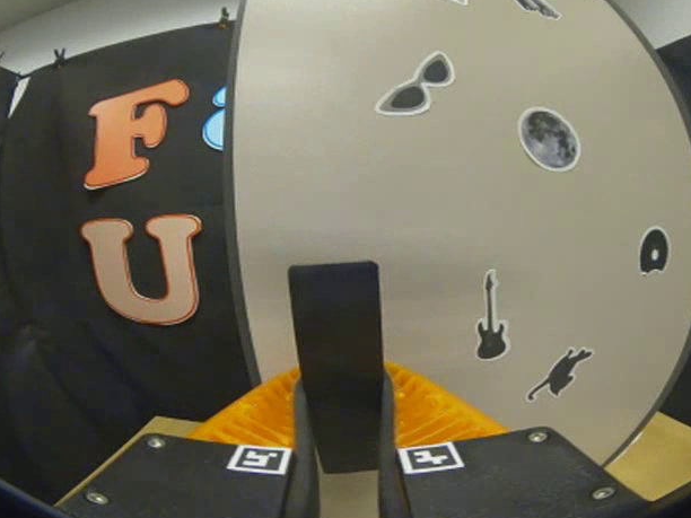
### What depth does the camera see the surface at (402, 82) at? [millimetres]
about 160 mm

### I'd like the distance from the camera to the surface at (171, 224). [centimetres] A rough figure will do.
about 69 cm

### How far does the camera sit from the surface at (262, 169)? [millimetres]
about 164 mm

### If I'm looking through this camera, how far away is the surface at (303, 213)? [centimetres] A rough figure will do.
about 17 cm

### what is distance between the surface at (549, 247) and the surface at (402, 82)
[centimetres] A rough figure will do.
about 14 cm

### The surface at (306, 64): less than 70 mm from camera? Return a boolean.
false

